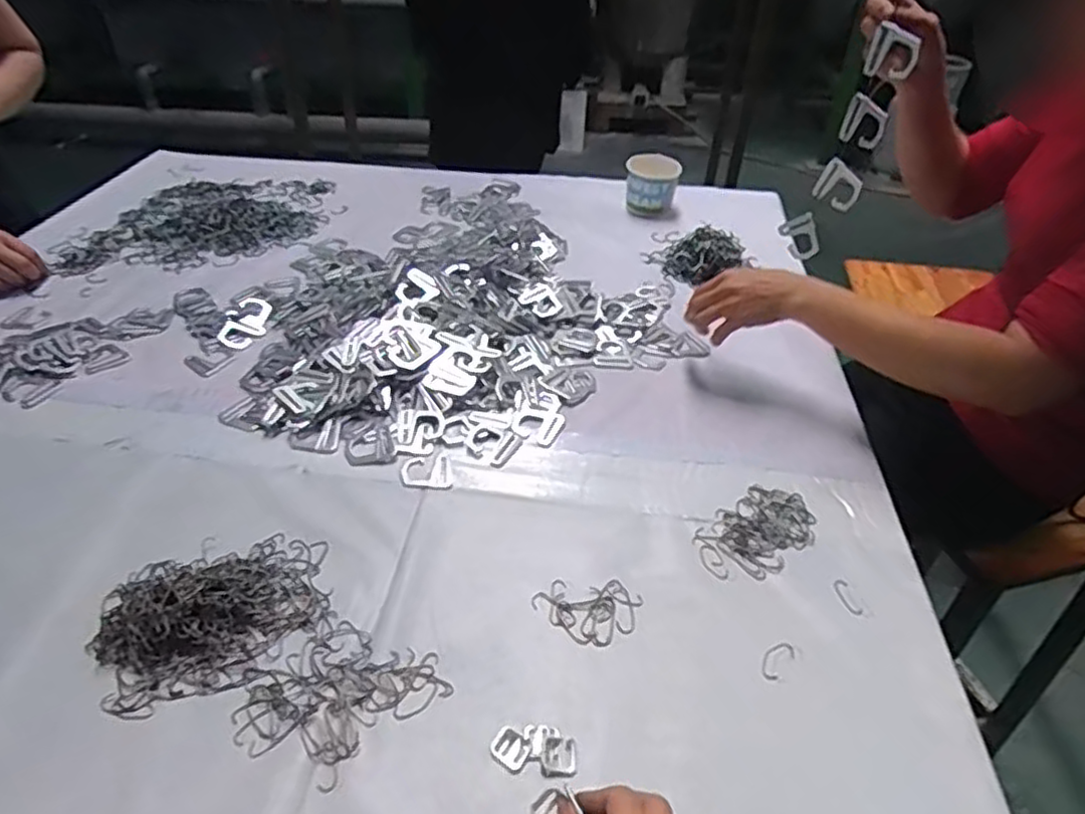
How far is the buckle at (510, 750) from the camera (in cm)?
48.8
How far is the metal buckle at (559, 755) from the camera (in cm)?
48.8
